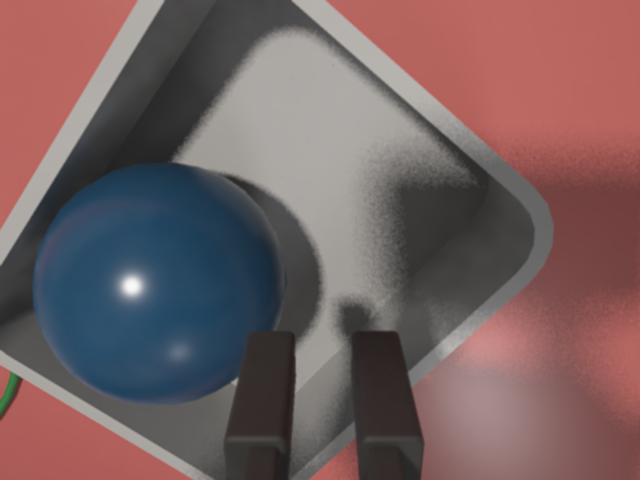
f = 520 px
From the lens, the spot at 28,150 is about 17.0cm away.
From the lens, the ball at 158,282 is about 11.3cm away.
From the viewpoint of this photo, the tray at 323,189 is 16.8cm away.
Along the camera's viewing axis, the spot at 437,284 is 16.0cm out.
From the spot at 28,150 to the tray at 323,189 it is 9.8cm.
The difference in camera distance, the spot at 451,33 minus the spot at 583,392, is -4.7cm.
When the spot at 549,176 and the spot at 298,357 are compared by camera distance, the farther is the spot at 298,357.
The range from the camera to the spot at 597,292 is 18.2cm.
